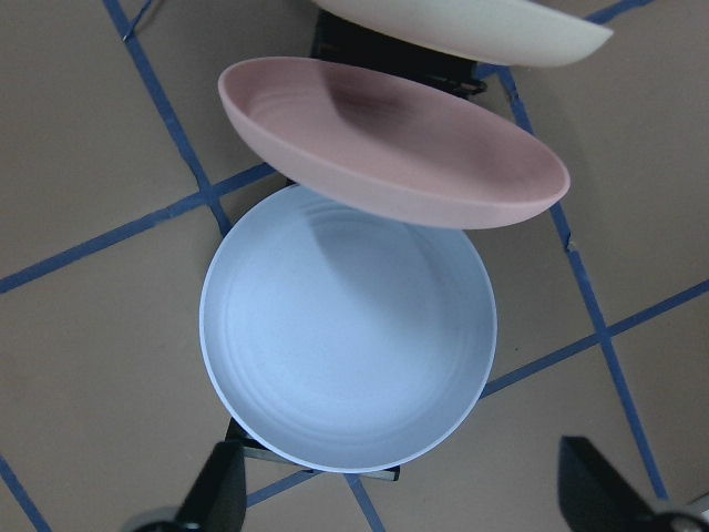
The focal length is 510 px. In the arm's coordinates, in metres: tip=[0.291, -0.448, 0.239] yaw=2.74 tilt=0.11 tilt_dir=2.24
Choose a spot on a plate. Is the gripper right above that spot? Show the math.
Plate: pixel (348, 321)
Spot straight below the gripper: (343, 295)
Offset right in the image ≈ 0.003 m
Offset up in the image ≈ -0.020 m
Image right, in the arm's axes = (cos(yaw), sin(yaw)) = (cos(2.74), sin(2.74)) = (-0.920, 0.391)
Image up, in the arm's axes = (-sin(yaw), cos(yaw)) = (-0.391, -0.920)
Move = offset right × image right + offset up × image up = 0.003 × (-0.920, 0.391) + (-0.020) × (-0.391, -0.920) = (0.005, 0.020) m
Target = tip + move = (0.291, -0.448) + (0.005, 0.020) = (0.296, -0.428) m
Length of the move = √(0.005² + 0.020²) = 0.021 m
Lined up (within 0.02 m)? 0.021 ≥ 0.02, so no
